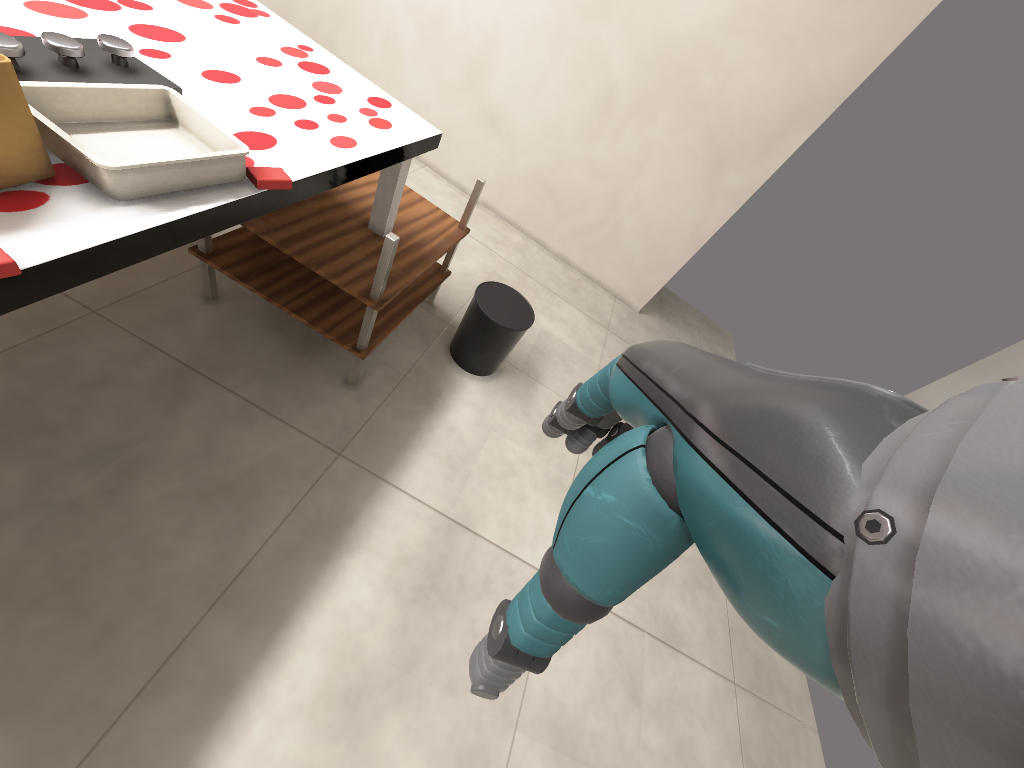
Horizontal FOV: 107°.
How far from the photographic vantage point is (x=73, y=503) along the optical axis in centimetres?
84.1

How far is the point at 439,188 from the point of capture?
2465 mm

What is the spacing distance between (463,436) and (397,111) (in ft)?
3.372

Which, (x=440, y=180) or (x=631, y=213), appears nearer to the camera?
(x=631, y=213)

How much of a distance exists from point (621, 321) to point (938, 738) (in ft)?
8.760

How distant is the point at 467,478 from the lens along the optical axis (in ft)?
4.367

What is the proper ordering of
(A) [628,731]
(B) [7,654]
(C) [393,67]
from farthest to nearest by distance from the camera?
1. (C) [393,67]
2. (A) [628,731]
3. (B) [7,654]

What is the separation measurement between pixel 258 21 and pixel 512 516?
1560 mm

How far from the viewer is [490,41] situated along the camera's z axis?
2042 mm

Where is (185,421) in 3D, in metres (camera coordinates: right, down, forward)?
(-0.898, 0.103, 1.033)

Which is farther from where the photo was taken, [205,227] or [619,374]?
[205,227]

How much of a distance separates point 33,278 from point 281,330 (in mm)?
998

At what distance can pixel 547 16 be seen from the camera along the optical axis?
191.0cm

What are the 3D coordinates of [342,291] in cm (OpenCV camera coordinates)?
(-58.7, -32.1, 130.2)

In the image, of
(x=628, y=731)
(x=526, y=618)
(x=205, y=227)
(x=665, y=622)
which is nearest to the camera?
(x=526, y=618)

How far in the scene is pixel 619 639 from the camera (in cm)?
124.6

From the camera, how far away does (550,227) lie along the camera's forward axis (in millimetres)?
2567

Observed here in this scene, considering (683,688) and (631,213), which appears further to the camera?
(631,213)

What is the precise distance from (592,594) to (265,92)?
106.8 centimetres

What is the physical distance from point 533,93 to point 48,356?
2358 millimetres

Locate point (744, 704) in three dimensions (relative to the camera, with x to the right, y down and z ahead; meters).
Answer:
(0.817, 1.126, 1.320)

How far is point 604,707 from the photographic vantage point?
43.47 inches

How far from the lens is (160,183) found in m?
0.491
